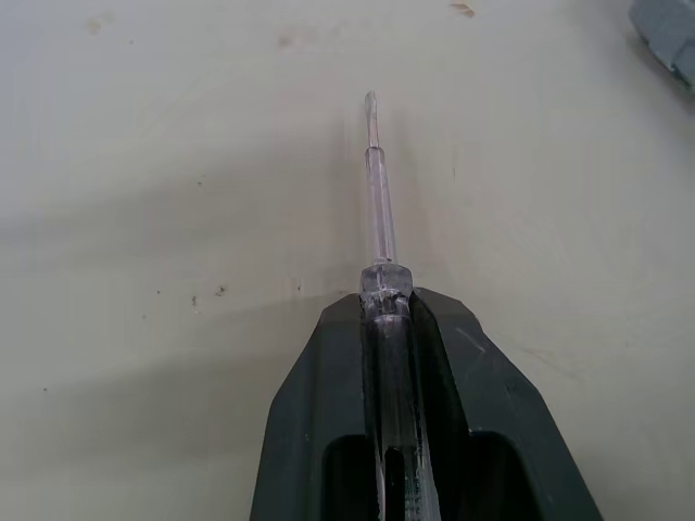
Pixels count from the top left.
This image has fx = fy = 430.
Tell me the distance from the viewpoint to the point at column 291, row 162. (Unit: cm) about 13.6 centimeters
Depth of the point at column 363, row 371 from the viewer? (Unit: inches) about 2.7 inches
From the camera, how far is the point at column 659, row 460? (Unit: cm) about 9.2 centimeters
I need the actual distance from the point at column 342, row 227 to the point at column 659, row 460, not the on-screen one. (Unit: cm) about 9.3 centimeters
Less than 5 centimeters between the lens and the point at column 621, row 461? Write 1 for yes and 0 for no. 0
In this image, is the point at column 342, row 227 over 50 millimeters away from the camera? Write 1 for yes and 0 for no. 1
